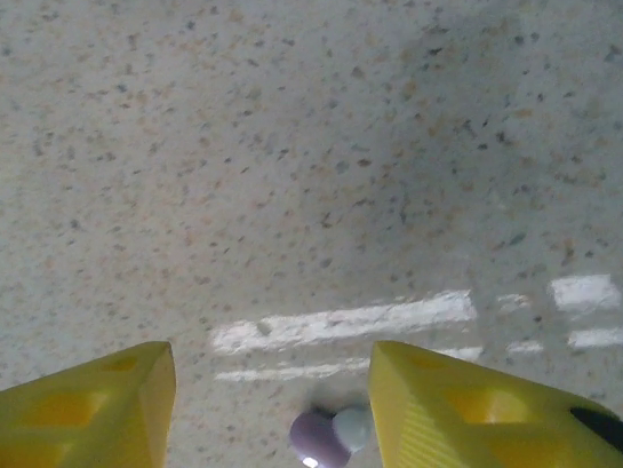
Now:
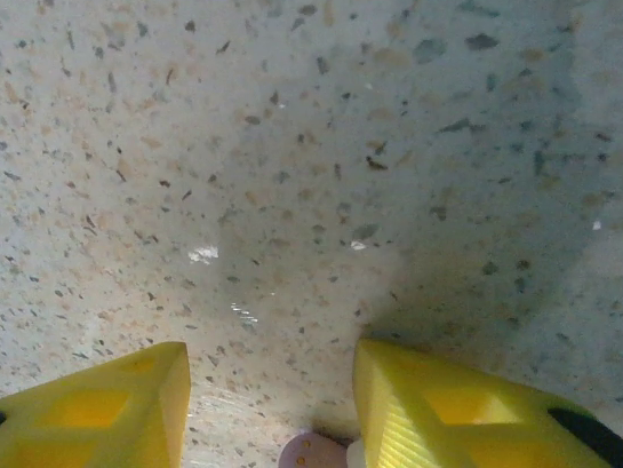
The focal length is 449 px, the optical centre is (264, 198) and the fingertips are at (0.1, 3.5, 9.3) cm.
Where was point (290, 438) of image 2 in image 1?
[297, 420]
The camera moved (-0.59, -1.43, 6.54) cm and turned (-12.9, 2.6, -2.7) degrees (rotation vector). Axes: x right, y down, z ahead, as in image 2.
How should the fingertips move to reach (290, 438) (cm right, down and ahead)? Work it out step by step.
In image 1: (297, 420)
Lens distortion: small
Corrected for the turn = (297, 420) rotated by (12.9, -2.6, 2.7) degrees = (267, 306)
Parallax in y = 306 - 438 = -132 px
Pixels from centre = 306 - 198 = 108 px
Depth = (focal length * move down - pixels from centre * move ahead) / parallax = (449 * (-1.43) - 108 * 6.54) / (-132) = (-642.07 - 706.32) / (-132) = -1348.39 / (-132) = 10.2 cm
Right of the camera = (x - centre x) * depth / focal length = (290 - 264) * 10.2 / 449 = 0.6 cm
Down from the camera = (y - centre y) * depth / focal length = (438 - 198) * 10.2 / 449 = 5.5 cm
Offset = (right, down, depth) - fingertips = (0.6, 5.5, 10.2) - (0.1, 3.5, 9.3) = (0.5, 2.0, 0.9) cm
Between the fingers? no
